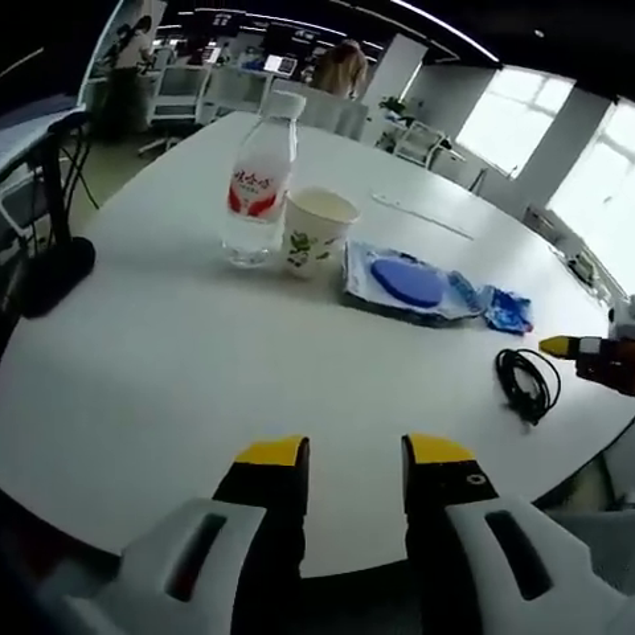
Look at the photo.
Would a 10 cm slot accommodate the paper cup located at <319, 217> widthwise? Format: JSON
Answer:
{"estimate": true}
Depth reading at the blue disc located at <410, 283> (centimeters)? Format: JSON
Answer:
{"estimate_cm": 35.1}
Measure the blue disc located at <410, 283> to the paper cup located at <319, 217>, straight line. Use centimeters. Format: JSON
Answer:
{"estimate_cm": 15.9}
